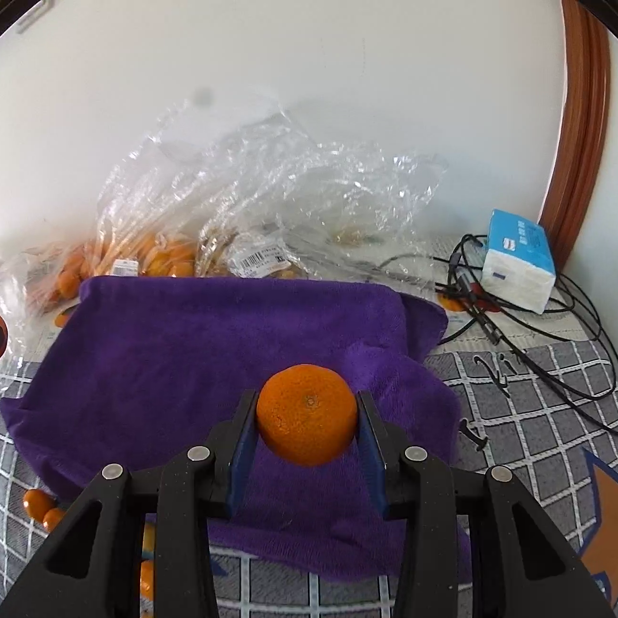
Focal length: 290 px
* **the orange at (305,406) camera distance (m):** 0.100
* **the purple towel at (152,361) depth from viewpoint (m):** 0.240
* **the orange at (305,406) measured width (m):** 0.036
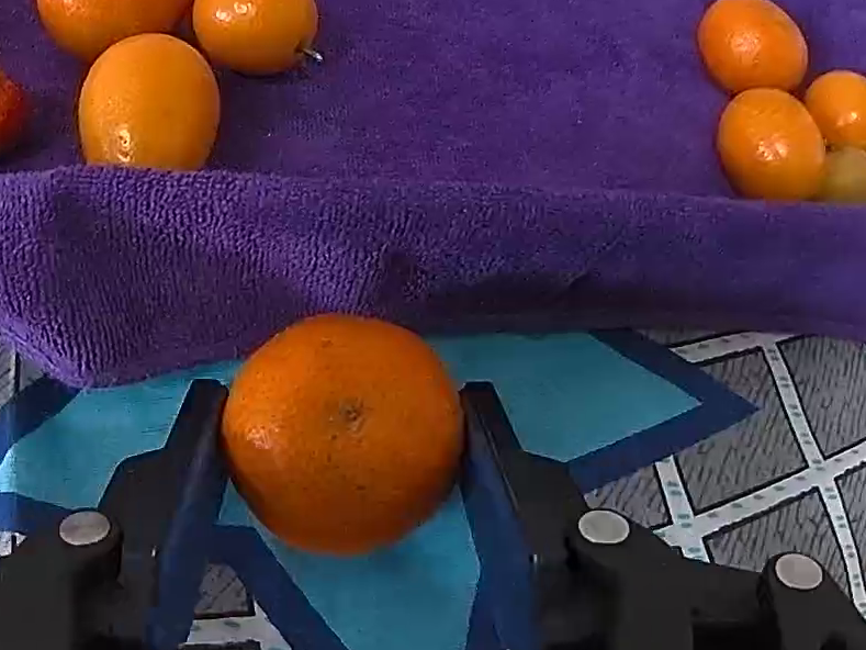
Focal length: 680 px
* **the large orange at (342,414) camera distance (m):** 0.098
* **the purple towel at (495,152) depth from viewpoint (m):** 0.167
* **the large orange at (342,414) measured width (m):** 0.038
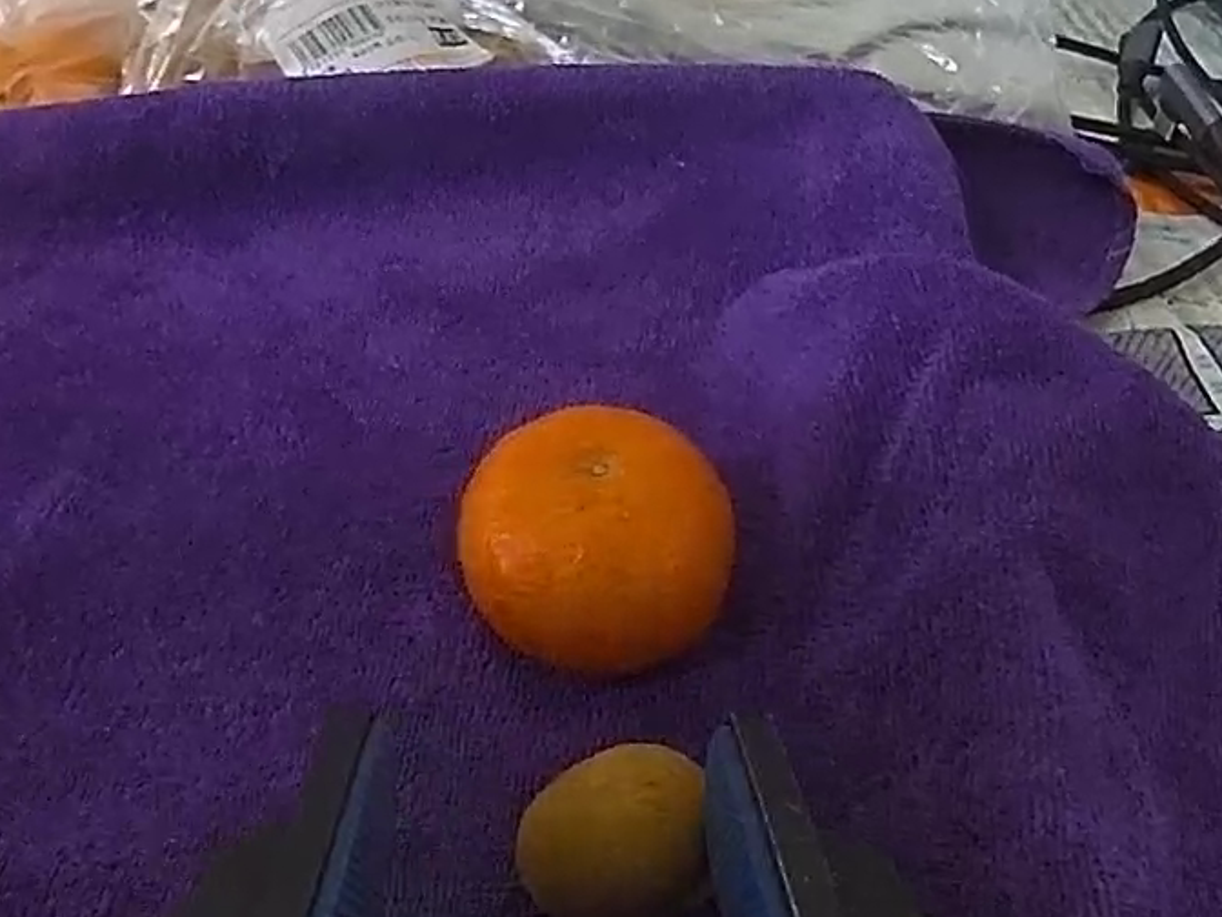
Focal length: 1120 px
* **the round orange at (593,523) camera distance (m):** 0.149
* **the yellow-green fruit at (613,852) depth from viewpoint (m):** 0.122
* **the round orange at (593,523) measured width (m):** 0.038
